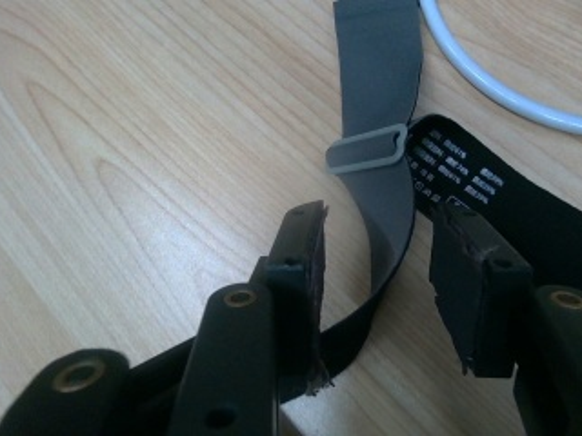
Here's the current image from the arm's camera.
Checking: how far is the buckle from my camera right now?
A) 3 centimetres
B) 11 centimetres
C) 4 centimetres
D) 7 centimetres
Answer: B)
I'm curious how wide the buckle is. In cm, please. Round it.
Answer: 1 centimetre
